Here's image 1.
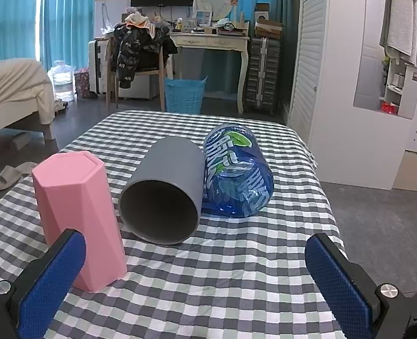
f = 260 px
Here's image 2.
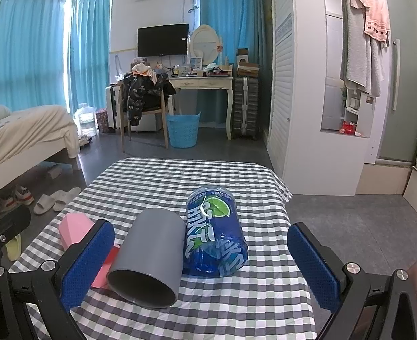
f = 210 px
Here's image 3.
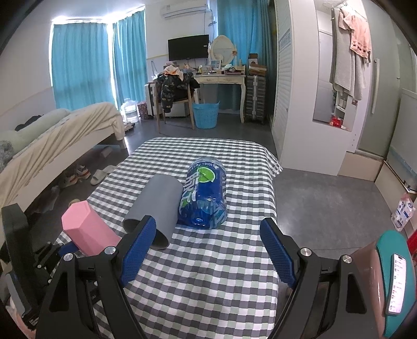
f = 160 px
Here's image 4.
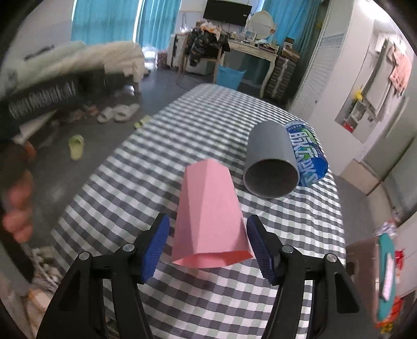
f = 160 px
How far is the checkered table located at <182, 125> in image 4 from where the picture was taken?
0.279 meters.
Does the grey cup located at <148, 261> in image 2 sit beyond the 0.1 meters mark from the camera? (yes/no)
Yes
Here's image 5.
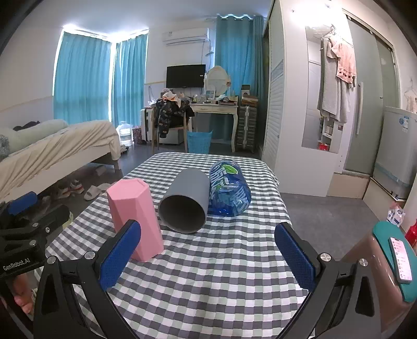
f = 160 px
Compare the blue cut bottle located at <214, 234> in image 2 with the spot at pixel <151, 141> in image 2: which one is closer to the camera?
The blue cut bottle located at <214, 234> in image 2 is in front.
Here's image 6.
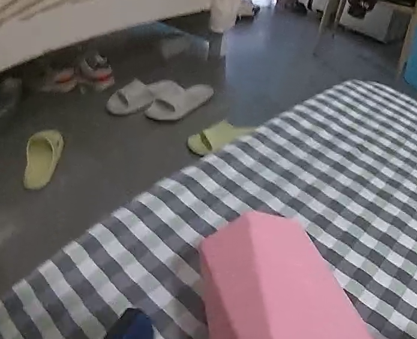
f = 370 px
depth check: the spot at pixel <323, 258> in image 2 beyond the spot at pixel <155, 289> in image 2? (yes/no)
No
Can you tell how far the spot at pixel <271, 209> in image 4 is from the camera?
Around 0.199 meters.
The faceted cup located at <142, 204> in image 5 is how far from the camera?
Around 0.160 meters.
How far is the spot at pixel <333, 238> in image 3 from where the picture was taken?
Its depth is about 0.666 meters.
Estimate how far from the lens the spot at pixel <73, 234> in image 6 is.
About 0.853 meters.
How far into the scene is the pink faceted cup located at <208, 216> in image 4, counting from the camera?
The depth is 0.108 meters.
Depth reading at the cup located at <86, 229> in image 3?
It's about 0.129 meters away.
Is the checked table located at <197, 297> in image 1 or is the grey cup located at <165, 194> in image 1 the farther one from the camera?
The grey cup is farther.
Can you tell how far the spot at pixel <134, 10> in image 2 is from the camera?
I'd estimate 2.189 meters.
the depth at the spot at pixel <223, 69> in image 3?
It's about 1.951 meters away.
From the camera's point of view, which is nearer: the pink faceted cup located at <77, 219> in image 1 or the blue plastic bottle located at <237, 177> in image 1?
The pink faceted cup is nearer.
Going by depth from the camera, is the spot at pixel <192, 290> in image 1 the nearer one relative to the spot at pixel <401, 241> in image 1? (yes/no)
Yes
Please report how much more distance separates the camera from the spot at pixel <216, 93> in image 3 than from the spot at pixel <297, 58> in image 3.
1.671 meters, approximately.
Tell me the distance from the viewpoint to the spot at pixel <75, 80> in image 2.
The camera is 2.835 meters from the spot at pixel <75, 80> in image 2.
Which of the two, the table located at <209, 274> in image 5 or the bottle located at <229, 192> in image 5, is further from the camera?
The bottle is the more distant one.
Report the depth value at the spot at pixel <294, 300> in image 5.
0.123 meters, roughly.
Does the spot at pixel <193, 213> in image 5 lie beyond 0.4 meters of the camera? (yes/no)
No
